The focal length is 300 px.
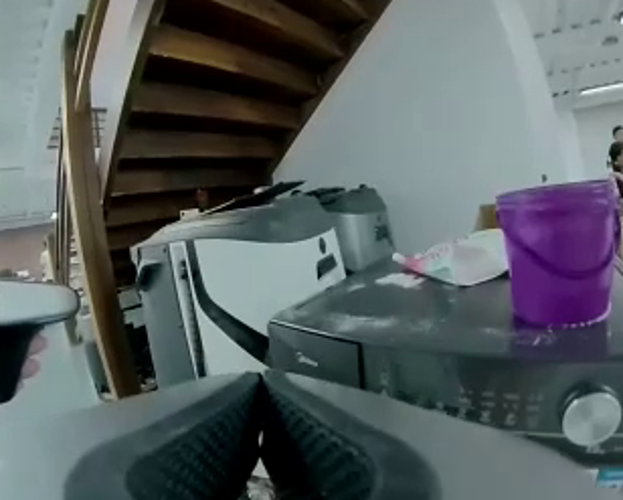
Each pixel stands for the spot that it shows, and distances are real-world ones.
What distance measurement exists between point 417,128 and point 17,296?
1699 mm

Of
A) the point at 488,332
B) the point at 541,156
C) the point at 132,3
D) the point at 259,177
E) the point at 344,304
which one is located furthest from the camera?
the point at 259,177

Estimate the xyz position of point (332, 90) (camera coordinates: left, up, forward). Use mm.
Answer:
(-147, 966, 1715)

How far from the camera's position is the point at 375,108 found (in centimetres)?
160.7

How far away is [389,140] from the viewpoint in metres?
1.608

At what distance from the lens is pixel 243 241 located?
2.553 ft

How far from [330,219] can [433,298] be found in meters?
0.610

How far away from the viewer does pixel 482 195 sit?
1420 mm

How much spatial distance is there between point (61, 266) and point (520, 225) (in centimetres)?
332.5

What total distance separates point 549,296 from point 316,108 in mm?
1773

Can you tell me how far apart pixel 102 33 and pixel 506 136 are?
78.86 inches

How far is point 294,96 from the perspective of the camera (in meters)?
1.738

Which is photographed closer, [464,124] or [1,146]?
[464,124]

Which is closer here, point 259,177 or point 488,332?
point 488,332

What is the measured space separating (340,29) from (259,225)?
1.440 m

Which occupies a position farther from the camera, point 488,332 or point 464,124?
point 464,124

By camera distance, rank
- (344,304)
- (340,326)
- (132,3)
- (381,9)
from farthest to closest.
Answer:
1. (381,9)
2. (132,3)
3. (344,304)
4. (340,326)

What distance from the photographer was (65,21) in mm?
1106

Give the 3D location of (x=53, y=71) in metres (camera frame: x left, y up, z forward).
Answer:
(1.871, 1.302, 1.545)

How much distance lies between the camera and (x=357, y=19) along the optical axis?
144.1 centimetres

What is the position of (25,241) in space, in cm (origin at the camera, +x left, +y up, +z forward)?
(494.9, 5.0, 397.0)

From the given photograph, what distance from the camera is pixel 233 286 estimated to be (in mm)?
792

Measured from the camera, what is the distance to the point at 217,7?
95.9 centimetres
